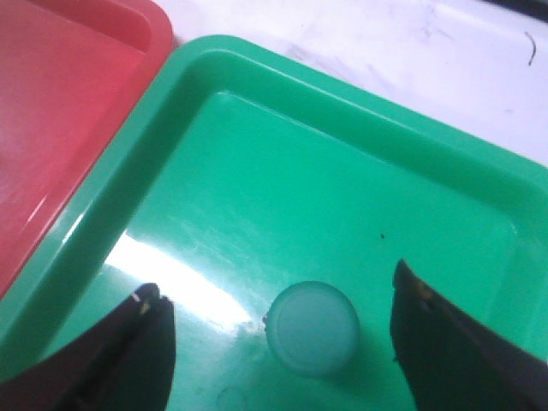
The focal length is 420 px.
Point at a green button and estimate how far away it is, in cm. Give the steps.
Pixel: (312, 324)
Endpoints: (266, 329), (359, 329)
Apparent size = 359 - 266 = 93 px
Physical size: about 3.7 cm
Depth = focal length * physical size / apparent size = 420 * 3.7 / 93 = 16.7 cm
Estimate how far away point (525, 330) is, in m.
0.218
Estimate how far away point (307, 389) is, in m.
0.231
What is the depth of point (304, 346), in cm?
16.7
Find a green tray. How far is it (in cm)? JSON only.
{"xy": [255, 175], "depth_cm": 27.1}
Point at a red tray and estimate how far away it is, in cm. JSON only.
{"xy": [80, 60], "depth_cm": 30.0}
